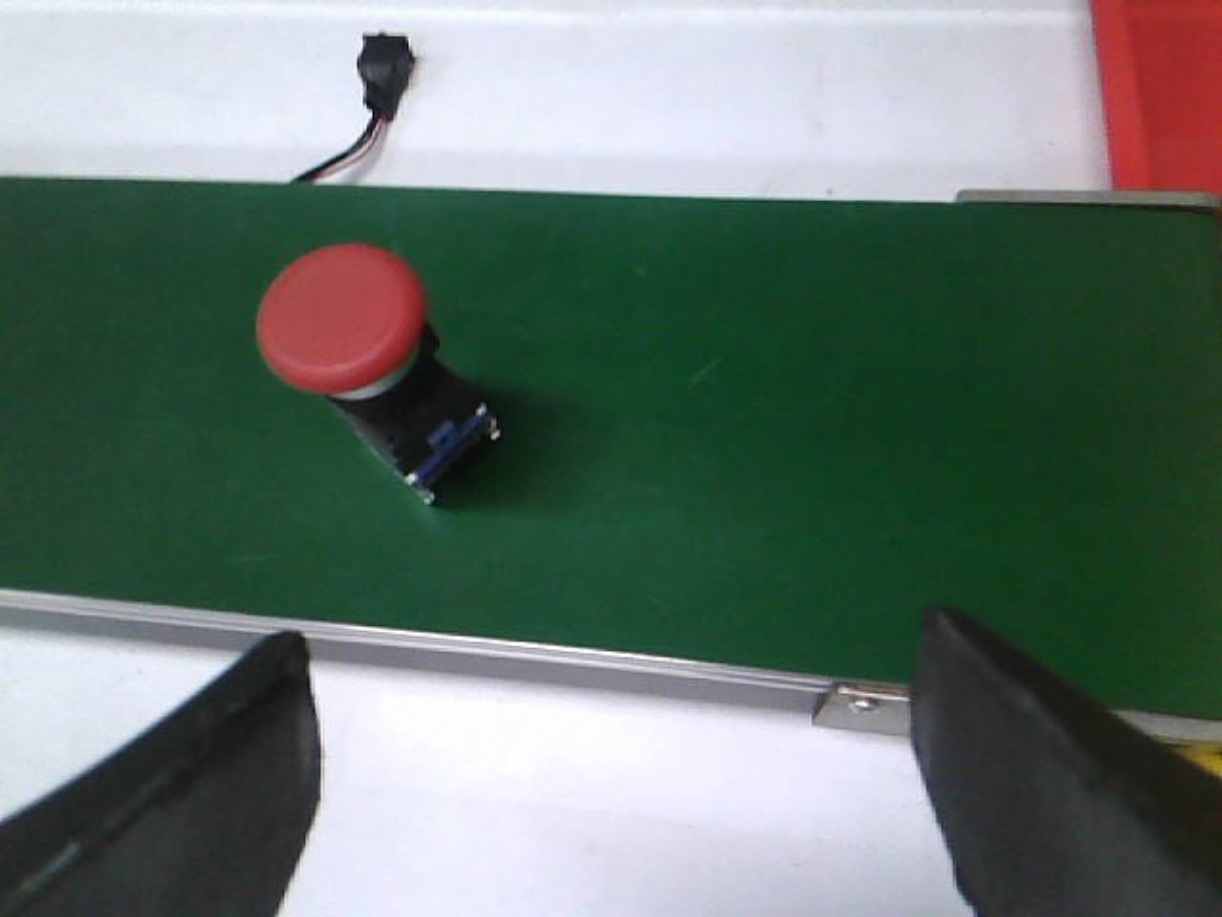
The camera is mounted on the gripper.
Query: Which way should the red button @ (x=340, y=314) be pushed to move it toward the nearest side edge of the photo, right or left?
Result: left
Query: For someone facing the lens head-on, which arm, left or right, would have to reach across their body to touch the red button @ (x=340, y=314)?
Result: left
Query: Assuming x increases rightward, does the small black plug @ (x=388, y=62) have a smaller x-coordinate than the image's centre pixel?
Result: yes
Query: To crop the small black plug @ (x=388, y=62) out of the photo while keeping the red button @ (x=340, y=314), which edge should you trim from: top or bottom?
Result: top
